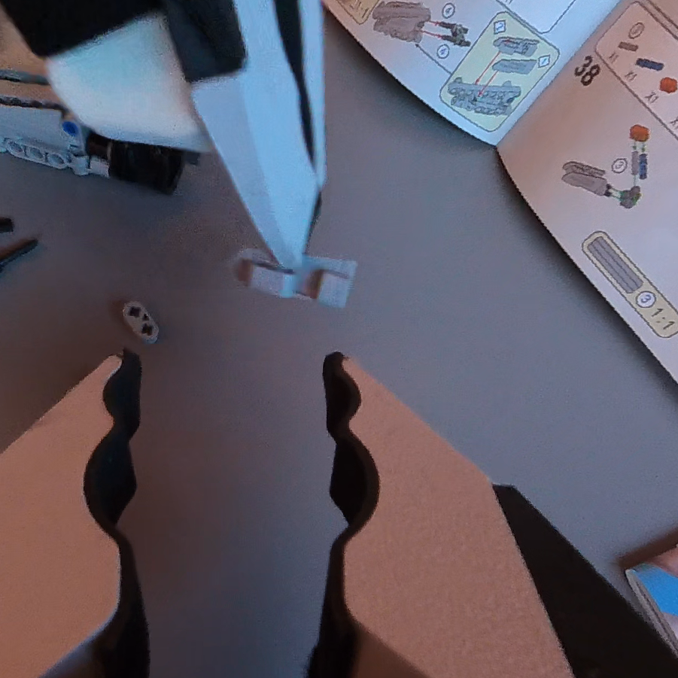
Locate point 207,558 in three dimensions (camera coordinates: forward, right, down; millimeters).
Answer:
(165, -39, 64)

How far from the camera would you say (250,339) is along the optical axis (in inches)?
8.19

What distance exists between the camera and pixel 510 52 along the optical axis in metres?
0.269

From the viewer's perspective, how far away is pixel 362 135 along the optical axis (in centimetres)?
27.7

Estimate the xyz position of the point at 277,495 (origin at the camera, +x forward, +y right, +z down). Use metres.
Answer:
(0.182, -0.020, 0.049)

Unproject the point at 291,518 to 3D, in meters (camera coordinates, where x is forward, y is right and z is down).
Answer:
(0.180, -0.016, 0.055)

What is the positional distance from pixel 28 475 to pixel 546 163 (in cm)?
24.2

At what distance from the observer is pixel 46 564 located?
0.071 m

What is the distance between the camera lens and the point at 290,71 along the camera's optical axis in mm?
151

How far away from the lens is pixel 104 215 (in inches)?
8.54

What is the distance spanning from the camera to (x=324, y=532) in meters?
0.180

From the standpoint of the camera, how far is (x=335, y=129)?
10.80 inches

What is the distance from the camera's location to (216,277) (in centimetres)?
21.7
